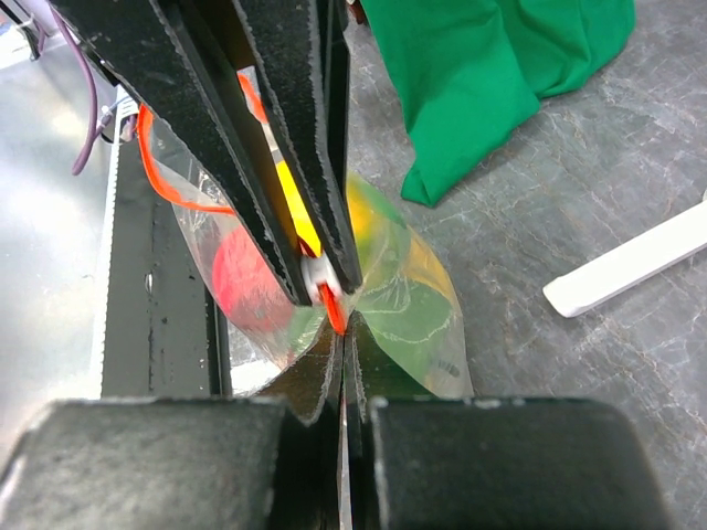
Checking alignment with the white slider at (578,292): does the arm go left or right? Pretty sure it's right.
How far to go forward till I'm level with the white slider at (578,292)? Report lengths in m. Looks like 0.118 m.
